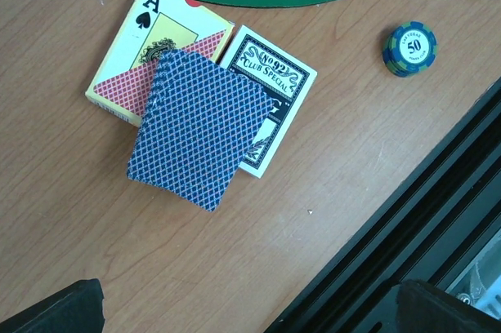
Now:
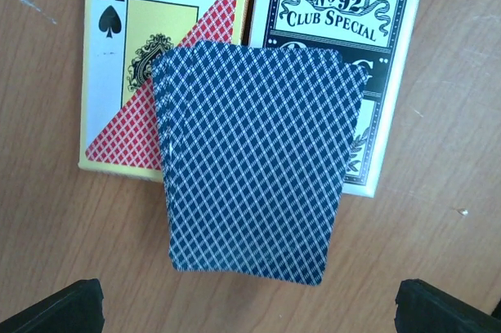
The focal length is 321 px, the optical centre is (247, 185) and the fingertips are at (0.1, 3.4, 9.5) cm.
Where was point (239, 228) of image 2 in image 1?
[177, 162]
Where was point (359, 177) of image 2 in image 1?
[255, 163]
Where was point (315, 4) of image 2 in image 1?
[261, 60]
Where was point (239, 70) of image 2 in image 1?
[209, 75]
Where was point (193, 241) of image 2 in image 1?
[146, 160]
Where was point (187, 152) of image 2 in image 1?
[163, 107]
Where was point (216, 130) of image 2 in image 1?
[184, 101]
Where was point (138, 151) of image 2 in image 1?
[129, 99]
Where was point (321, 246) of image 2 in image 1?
[221, 189]
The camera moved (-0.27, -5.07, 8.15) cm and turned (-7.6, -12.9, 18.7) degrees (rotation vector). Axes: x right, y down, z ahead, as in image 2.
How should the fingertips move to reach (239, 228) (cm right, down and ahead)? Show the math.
Same point in image 1: (177, 162)
Lens distortion: small
Corrected for the turn = (177, 162) rotated by (7.6, 12.9, -18.7) degrees = (238, 132)
Shift in y = 132 - 228 = -96 px
Pixels from centre = 132 - 185 = -53 px
Depth = (focal length * move down - pixels from centre * move ahead) / shift = (321 * (-5.07) - (-53) * 8.15) / (-96) = (-1627.47 - (-431.95)) / (-96) = -1195.52 / (-96) = 12.5 cm
Right of the camera = (x - centre x) * depth / focal length = (239 - 247) * 12.5 / 321 = -0.3 cm
Down from the camera = (y - centre y) * depth / focal length = (228 - 185) * 12.5 / 321 = 1.7 cm
Offset = (right, down, depth) - fingertips = (-0.3, 1.7, 12.5) - (0.1, 3.4, 9.5) = (-0.4, -1.7, 3.0) cm
Between the fingers? no
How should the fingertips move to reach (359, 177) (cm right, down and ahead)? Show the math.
Same point in image 1: (255, 163)
Lens distortion: small
Corrected for the turn = (255, 163) rotated by (7.6, 12.9, -18.7) degrees = (313, 105)
Shift in y = 105 - 177 = -72 px
Pixels from centre = 105 - 185 = -80 px
Depth = (focal length * move down - pixels from centre * move ahead) / shift = (321 * (-5.07) - (-80) * 8.15) / (-72) = (-1627.47 - (-652)) / (-72) = -975.47 / (-72) = 13.5 cm
Right of the camera = (x - centre x) * depth / focal length = (359 - 247) * 13.5 / 321 = 4.7 cm
Down from the camera = (y - centre y) * depth / focal length = (177 - 185) * 13.5 / 321 = -0.3 cm
Offset = (right, down, depth) - fingertips = (4.7, -0.3, 13.5) - (0.1, 3.4, 9.5) = (4.6, -3.7, 4.0) cm
Between the fingers? no
